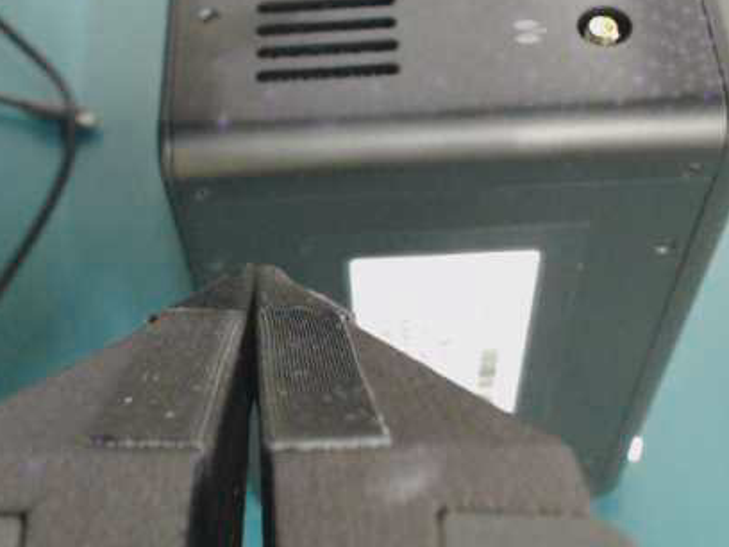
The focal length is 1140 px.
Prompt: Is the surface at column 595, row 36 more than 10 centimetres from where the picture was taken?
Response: yes

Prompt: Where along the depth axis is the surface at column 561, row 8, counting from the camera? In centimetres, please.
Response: 23.6 centimetres

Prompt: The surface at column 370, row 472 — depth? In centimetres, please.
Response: 8.5 centimetres

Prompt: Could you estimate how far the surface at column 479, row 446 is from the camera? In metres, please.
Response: 0.089 metres

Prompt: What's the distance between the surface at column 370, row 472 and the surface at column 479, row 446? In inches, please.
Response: 0.4 inches

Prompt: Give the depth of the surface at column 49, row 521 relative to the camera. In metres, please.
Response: 0.079 metres

